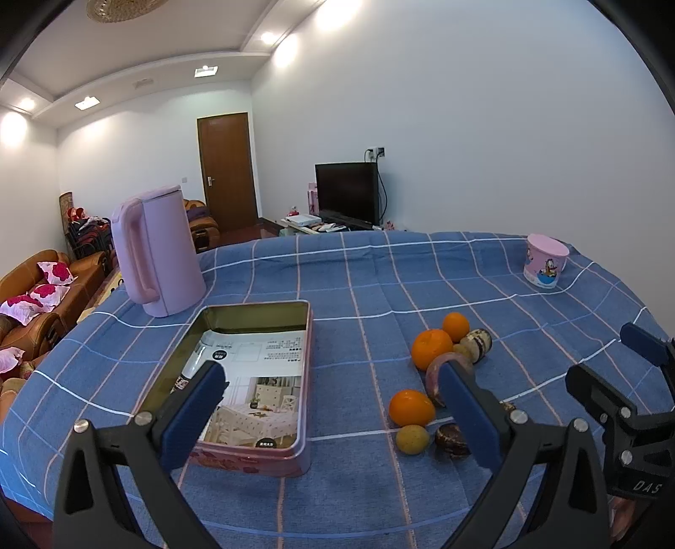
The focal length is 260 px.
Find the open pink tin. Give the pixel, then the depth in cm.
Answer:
(253, 380), 26.0 cm

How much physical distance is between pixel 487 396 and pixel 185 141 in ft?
14.89

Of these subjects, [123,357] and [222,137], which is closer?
[123,357]

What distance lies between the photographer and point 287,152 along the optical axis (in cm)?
283.4

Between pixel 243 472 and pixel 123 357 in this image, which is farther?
pixel 123 357

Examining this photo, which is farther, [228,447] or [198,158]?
[198,158]

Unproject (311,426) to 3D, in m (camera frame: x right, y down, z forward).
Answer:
(-0.017, 0.124, 0.209)

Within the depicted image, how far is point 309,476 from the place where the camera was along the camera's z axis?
16.3cm

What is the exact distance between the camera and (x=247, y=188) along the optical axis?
404.4cm

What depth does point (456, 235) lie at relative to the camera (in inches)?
19.58

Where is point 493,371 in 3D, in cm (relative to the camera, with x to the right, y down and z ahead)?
(18.5, 9.3, 23.9)

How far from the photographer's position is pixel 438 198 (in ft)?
4.43

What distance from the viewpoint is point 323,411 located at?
0.22 metres

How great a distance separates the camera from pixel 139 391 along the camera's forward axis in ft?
0.75

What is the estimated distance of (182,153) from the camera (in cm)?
319.5

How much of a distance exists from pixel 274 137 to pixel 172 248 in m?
3.36

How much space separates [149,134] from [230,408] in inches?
176.24

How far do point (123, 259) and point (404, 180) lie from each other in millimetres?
1616
